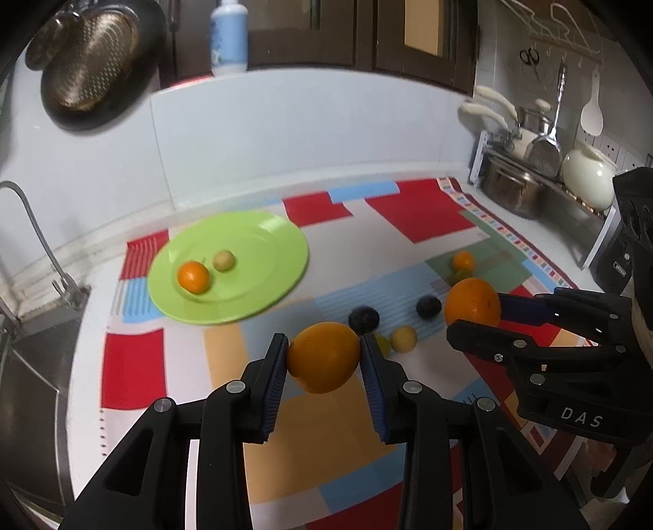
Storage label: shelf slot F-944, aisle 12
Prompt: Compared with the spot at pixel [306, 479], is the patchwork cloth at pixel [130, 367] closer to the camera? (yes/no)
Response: no

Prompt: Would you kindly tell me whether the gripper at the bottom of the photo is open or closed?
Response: Its jaws are open.

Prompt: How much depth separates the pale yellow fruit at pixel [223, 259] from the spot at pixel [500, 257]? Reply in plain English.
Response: Estimated 5.7 cm.

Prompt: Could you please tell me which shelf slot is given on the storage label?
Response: F-944

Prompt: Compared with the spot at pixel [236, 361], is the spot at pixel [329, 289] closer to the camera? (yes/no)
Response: no

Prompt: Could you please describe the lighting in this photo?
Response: Bright, fairly even indoor light

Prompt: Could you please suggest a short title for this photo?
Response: Robot Grippers Sorting Fruit in a Kitchen

